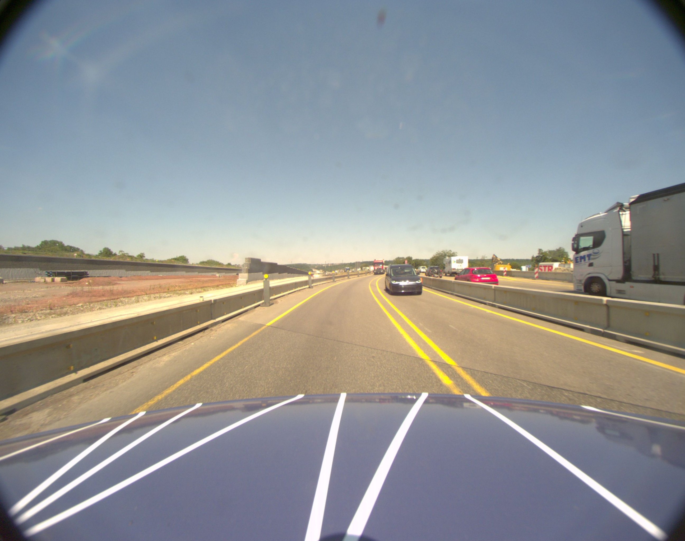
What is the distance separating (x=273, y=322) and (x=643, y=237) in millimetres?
13835

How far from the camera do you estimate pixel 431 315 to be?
852cm

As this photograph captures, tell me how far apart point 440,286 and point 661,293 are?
8455 millimetres

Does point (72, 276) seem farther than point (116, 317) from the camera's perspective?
Yes

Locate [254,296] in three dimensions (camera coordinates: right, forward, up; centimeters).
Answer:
(-401, 1080, -106)

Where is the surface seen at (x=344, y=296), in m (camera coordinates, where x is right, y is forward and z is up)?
(0.06, 15.19, -1.50)

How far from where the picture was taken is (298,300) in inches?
550

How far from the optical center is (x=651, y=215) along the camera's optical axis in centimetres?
825

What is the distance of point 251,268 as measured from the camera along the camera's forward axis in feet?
150

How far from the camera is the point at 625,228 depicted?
30.4 ft

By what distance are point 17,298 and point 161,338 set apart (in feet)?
96.6

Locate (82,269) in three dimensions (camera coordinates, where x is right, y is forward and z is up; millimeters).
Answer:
(-60107, 55399, 893)

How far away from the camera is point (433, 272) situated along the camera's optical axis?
30552 millimetres

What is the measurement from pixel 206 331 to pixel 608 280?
49.7 ft

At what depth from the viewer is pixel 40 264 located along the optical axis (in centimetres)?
4722

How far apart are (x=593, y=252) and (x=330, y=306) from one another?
39.2 ft

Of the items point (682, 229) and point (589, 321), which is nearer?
point (589, 321)

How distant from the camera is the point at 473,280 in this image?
14854 mm

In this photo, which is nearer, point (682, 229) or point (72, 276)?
point (682, 229)

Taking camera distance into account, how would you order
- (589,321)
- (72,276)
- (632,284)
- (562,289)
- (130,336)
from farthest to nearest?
(72,276) → (562,289) → (632,284) → (589,321) → (130,336)

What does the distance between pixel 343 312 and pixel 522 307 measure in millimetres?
5951

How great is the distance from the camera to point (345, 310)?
1012cm

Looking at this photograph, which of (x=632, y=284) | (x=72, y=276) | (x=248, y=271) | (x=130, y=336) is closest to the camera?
(x=130, y=336)
